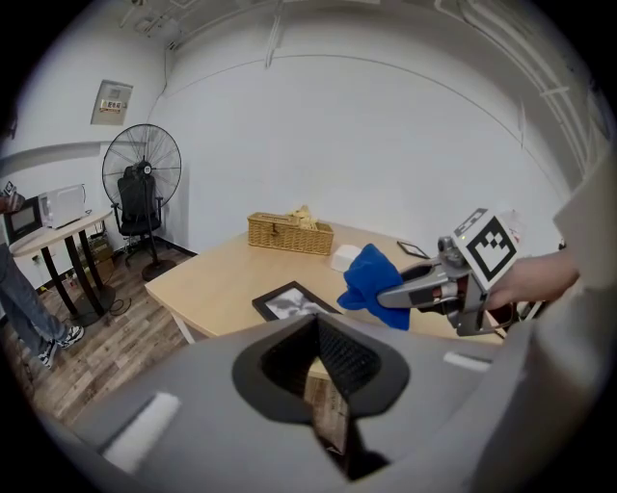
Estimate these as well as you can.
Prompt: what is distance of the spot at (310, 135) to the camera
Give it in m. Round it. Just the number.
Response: 0.90

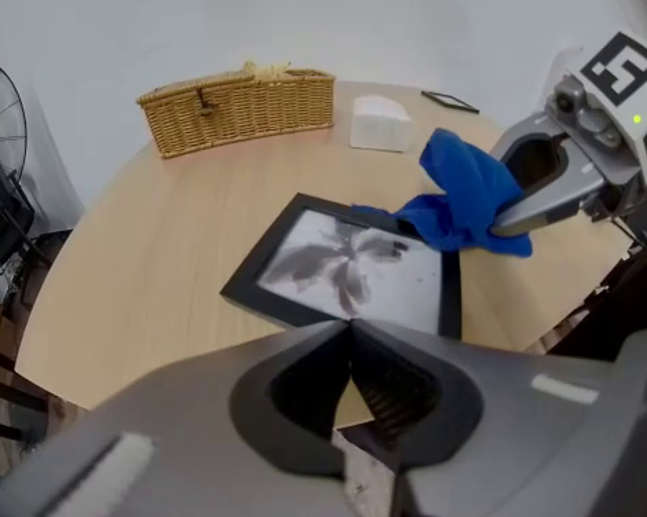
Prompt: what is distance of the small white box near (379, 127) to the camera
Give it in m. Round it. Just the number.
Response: 0.25

